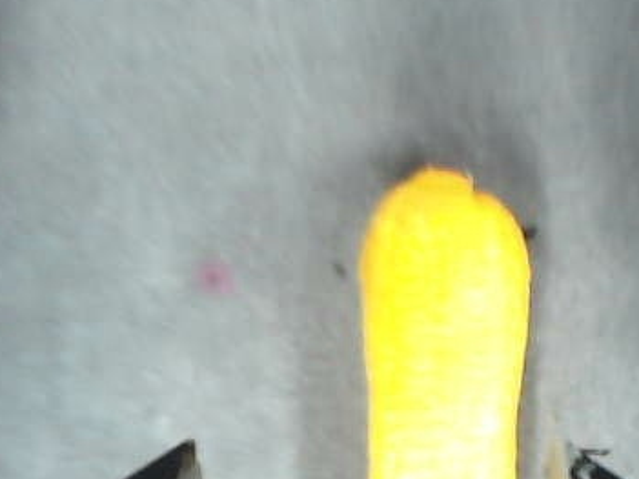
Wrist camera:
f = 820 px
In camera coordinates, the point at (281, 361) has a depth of 23.1 cm.
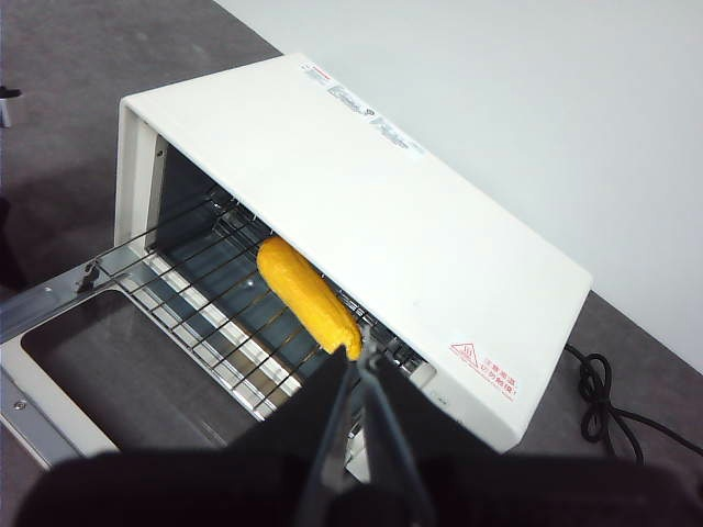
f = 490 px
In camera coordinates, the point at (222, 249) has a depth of 52.8 cm.
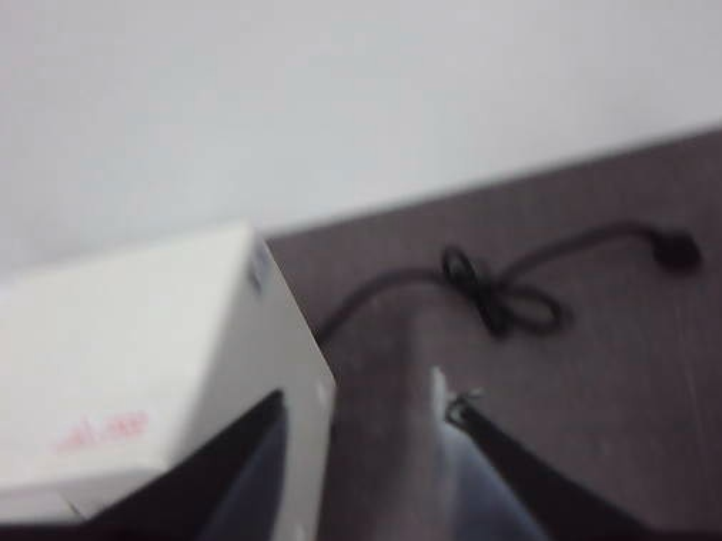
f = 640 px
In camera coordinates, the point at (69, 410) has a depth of 34.1 cm.
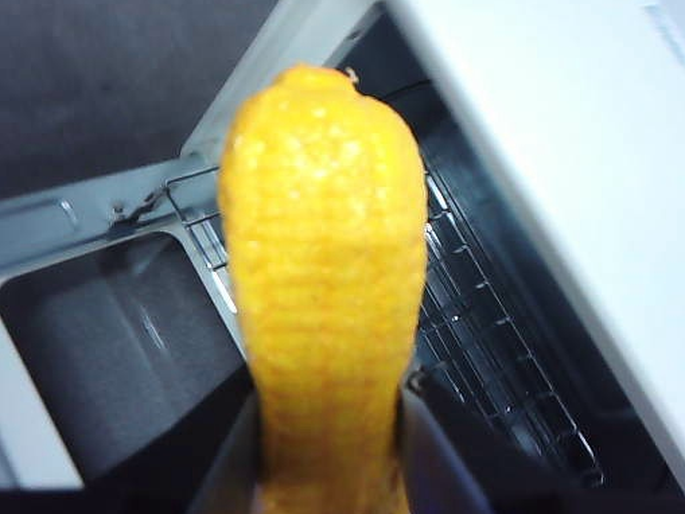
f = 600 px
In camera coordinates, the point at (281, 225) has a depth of 9.7 cm.
